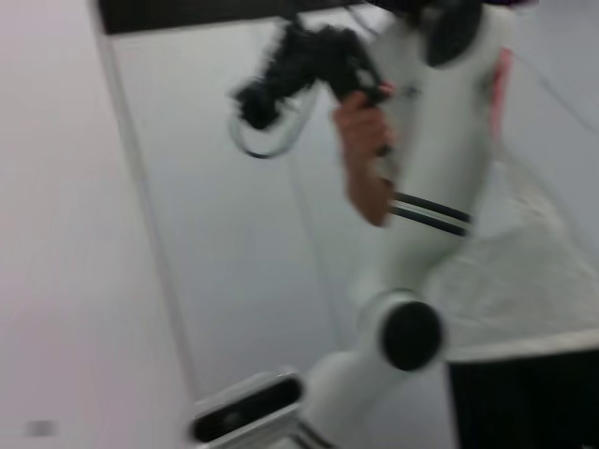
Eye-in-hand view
<question>How far does pixel 488,234 lie from the point of view of this shot? I need it in centimeters.</question>
<answer>88.7 centimeters</answer>
<question>Tell me how far into the scene pixel 292,267 sits, measured from the camera. I need it in centimeters.</question>
<answer>152.6 centimeters</answer>
<question>Quick check: how far is pixel 539,273 from pixel 552,277? I need it in centimeters.</question>
<answer>1.9 centimeters</answer>
